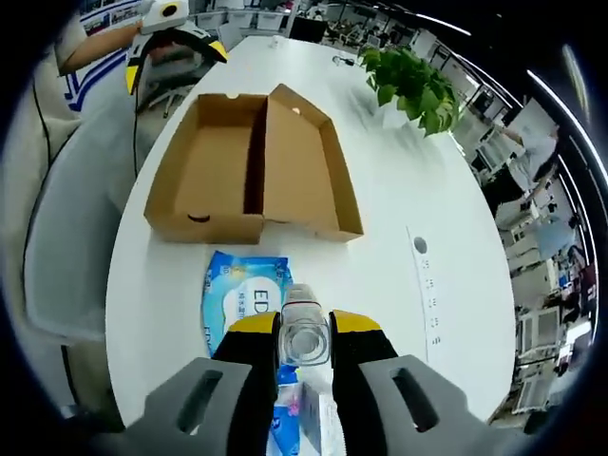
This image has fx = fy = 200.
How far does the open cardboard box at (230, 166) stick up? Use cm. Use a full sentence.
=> The open cardboard box at (230, 166) rises 9.1 cm from the table.
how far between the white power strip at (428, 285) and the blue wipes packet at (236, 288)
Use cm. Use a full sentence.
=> A straight line from the white power strip at (428, 285) to the blue wipes packet at (236, 288) would be 36.0 cm long.
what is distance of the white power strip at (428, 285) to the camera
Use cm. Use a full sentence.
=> By my estimate, the white power strip at (428, 285) is 34.1 cm from the camera.
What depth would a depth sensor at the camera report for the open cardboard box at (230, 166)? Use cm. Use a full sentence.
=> From the lens, the open cardboard box at (230, 166) is about 34.8 cm away.
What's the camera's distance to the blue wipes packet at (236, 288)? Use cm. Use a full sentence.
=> In camera coordinates, the blue wipes packet at (236, 288) has a depth of 22.5 cm.
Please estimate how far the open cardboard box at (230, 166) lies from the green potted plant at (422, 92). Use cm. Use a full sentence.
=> The actual distance between the open cardboard box at (230, 166) and the green potted plant at (422, 92) is close to 53.7 cm.
